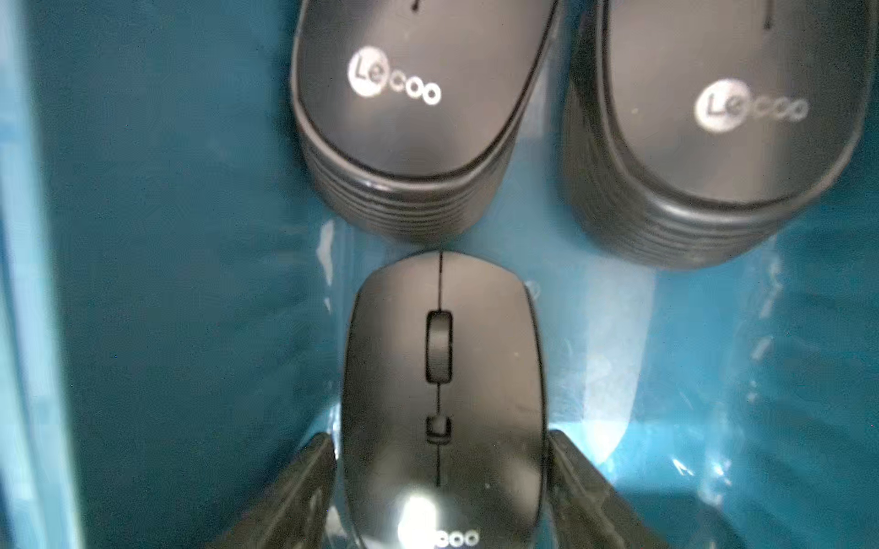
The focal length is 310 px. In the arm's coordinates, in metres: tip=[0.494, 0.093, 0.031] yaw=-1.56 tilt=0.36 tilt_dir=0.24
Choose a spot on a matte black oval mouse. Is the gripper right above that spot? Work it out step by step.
Matte black oval mouse: pixel (440, 394)
Spot straight below the gripper: (439, 449)
Gap right in the picture ~ 0.001 m
Gap up in the picture ~ 0.024 m
Picture right, in the arm's axes = (cos(yaw), sin(yaw)) = (cos(-1.56), sin(-1.56)) = (0.011, -1.000)
Picture up, in the arm's axes = (-sin(yaw), cos(yaw)) = (1.000, 0.011)
Move = gap right * picture right + gap up * picture up = 0.001 * (0.011, -1.000) + 0.024 * (1.000, 0.011) = (0.024, -0.001) m
New position = tip + move = (0.494, 0.093) + (0.024, -0.001) = (0.518, 0.092) m
Distance to move = sqrt(0.024**2 + (-0.001)**2) = 0.024 m
Lined up (within 0.02 m)? 0.024 >= 0.02, so no
